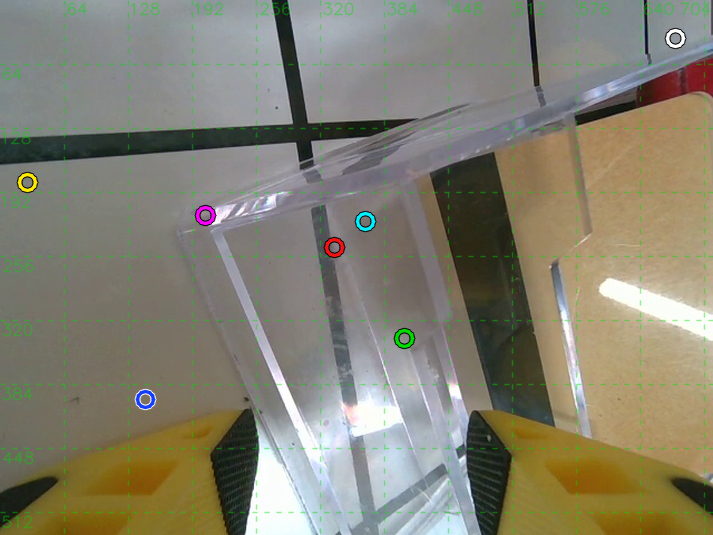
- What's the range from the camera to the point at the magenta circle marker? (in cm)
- 8.8cm
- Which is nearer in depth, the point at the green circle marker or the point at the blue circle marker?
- The point at the blue circle marker
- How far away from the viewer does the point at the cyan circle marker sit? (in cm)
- 10.8cm
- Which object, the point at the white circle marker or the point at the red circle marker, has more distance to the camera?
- The point at the white circle marker
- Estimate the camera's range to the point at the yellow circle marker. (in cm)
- 7.1cm
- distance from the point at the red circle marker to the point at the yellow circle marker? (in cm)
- 6.0cm
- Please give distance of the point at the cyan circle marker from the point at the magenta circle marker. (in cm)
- 3.8cm
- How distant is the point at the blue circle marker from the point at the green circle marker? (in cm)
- 6.3cm
